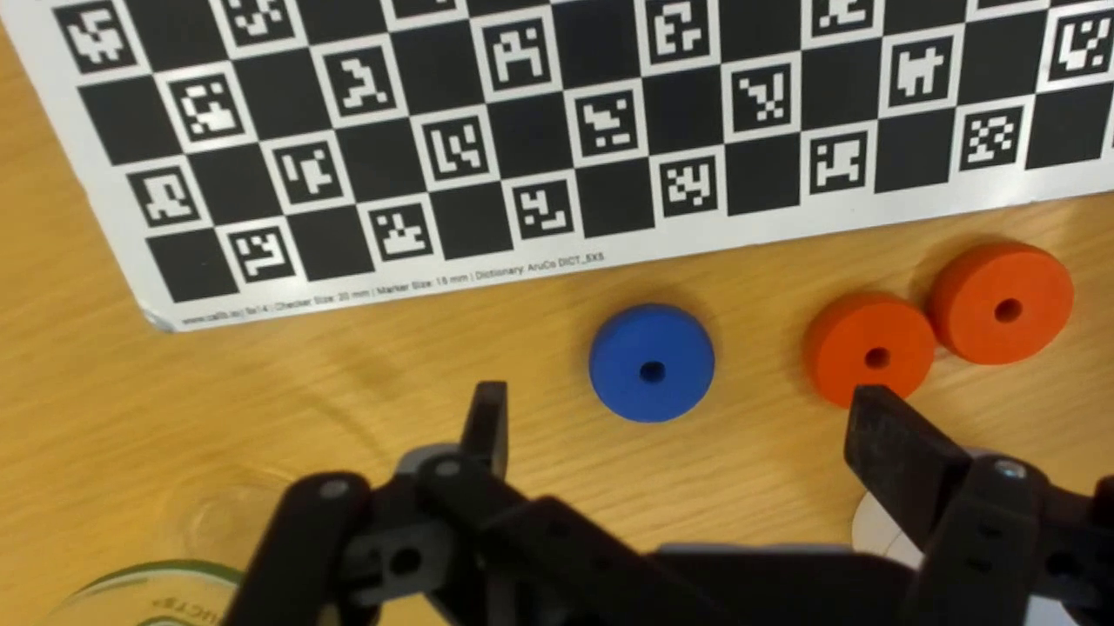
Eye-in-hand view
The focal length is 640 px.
> How wide should I open the fingers to get around the blue disc at pixel (651, 362) (inches)? Digits only.
1.5
> Compute the depth of the orange disc at pixel (1003, 292) in camera coordinates. I need it in inches. Digits only.
7.2
